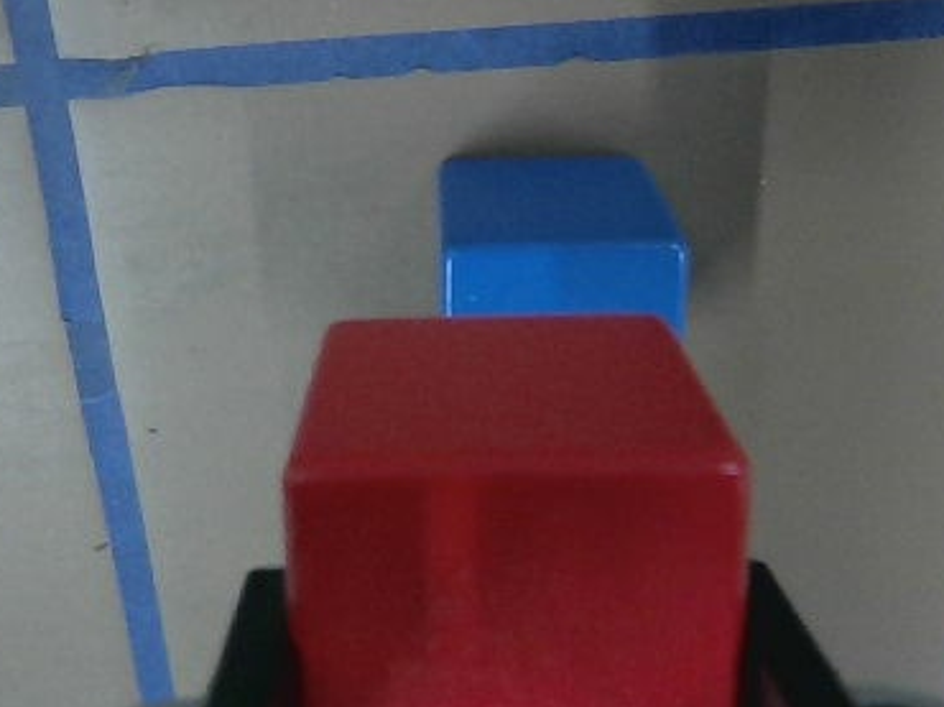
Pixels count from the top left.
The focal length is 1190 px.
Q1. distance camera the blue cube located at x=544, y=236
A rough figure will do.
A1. 24 cm

